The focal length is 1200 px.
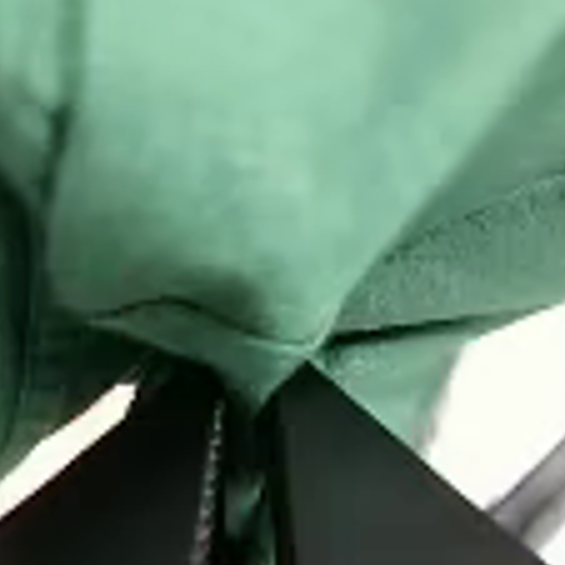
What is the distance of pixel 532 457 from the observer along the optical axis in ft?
2.155

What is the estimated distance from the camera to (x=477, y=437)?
63.9cm

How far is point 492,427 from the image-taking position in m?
0.645

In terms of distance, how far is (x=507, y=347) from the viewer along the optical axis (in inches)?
25.83

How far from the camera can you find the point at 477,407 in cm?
64.2

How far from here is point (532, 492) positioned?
0.657 metres

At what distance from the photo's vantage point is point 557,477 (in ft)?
2.183

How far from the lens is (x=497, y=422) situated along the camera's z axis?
25.52 inches
